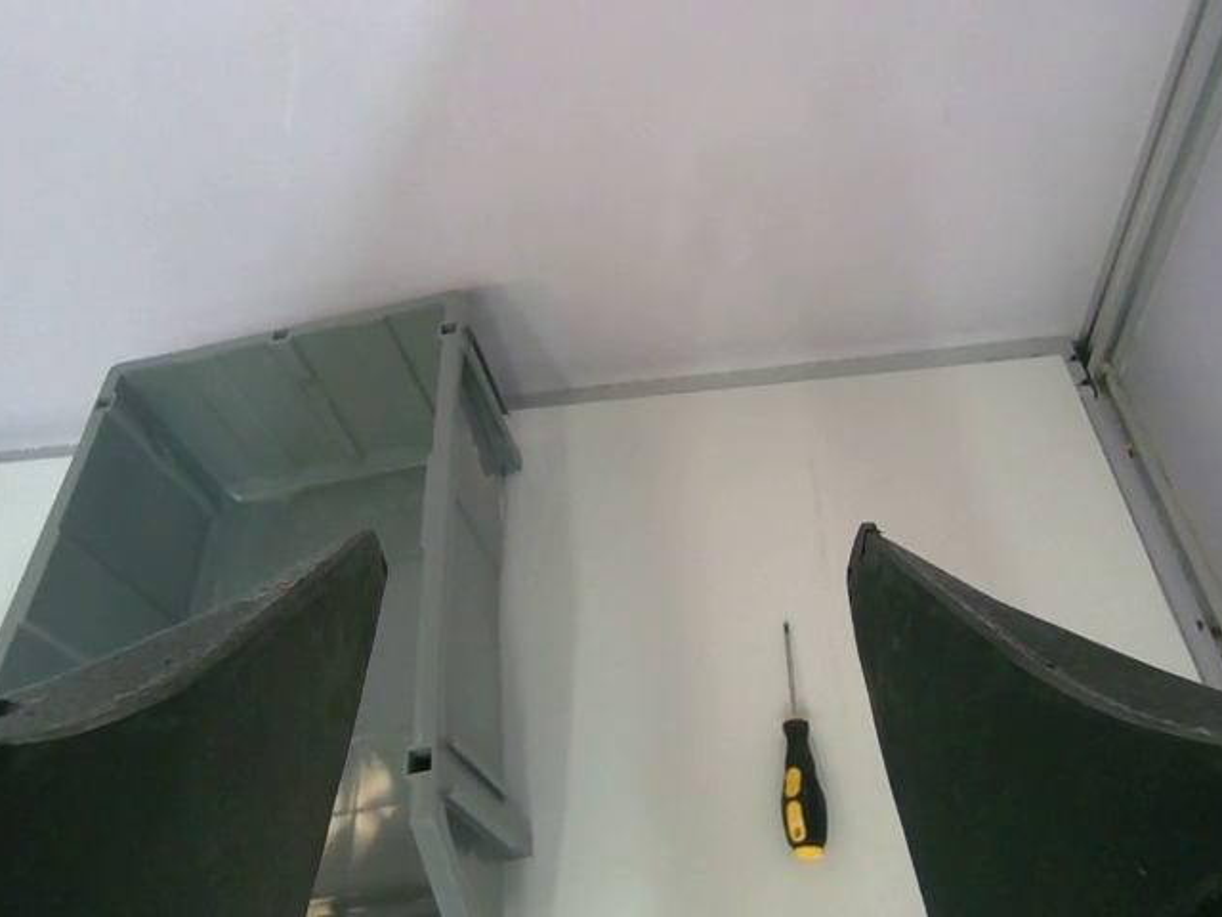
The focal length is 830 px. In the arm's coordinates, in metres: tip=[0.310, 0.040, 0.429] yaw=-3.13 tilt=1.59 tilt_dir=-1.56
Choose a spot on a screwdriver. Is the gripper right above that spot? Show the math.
Screwdriver: at (802, 791)
Spot straight below the gripper: below the image
Offset right in the image ≈ 0.035 m
Offset up in the image ≈ 0.083 m
Image right, in the arm's axes = (cos(yaw), sin(yaw)) = (cos(-3.13), sin(-3.13)) = (-1.000, -0.012)
Image up, in the arm's axes = (-sin(yaw), cos(yaw)) = (0.012, -1.000)
Move = offset right * image right + offset up * image up = 0.035 * (-1.000, -0.012) + 0.083 * (0.012, -1.000) = (-0.034, -0.083) m
Target = tip + move = (0.310, 0.040) + (-0.034, -0.083) = (0.276, -0.043) m
Length of the move = sqrt((-0.034)^2 + (-0.083)^2) = 0.090 m
Lined up (within 0.02 m)? 0.090 >= 0.02, so no
